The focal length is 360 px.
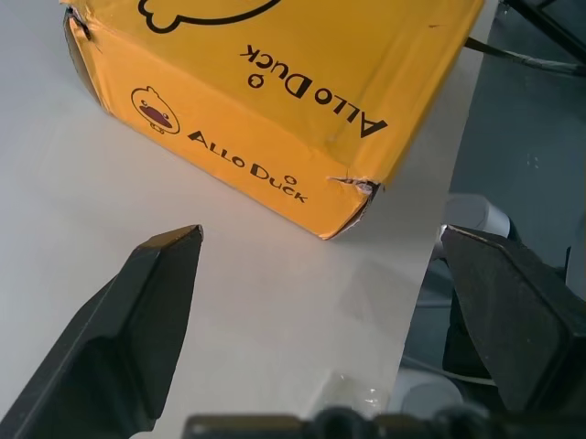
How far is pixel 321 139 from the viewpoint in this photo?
159 millimetres

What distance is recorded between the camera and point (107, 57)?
6.82 inches

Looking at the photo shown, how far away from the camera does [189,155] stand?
21.2cm

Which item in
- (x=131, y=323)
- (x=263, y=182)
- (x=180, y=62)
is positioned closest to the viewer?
(x=131, y=323)

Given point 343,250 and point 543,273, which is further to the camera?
point 343,250

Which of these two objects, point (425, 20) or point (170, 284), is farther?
point (425, 20)

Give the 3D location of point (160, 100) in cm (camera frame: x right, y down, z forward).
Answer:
(-6.7, -6.1, 18.1)

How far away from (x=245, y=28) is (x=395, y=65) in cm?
7.7

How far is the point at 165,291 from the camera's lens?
7.4 cm

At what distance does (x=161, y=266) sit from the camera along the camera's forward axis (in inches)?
2.86

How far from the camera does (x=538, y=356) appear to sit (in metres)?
0.07

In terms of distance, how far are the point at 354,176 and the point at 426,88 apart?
0.227ft

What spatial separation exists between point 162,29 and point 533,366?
18.3 cm

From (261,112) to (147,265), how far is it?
103 mm

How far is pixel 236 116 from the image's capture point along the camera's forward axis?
0.535ft

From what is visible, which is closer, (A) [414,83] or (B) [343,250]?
(A) [414,83]

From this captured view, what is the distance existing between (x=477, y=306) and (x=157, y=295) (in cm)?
7.1

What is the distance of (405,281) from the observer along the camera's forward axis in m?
0.24

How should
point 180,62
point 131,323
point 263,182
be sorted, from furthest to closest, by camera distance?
point 263,182, point 180,62, point 131,323

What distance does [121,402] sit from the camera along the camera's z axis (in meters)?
0.06

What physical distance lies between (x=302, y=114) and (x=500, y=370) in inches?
4.86

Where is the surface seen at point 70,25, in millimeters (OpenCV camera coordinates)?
(-105, -93, 168)

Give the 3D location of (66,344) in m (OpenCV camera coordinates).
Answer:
(-0.038, 0.021, 0.060)
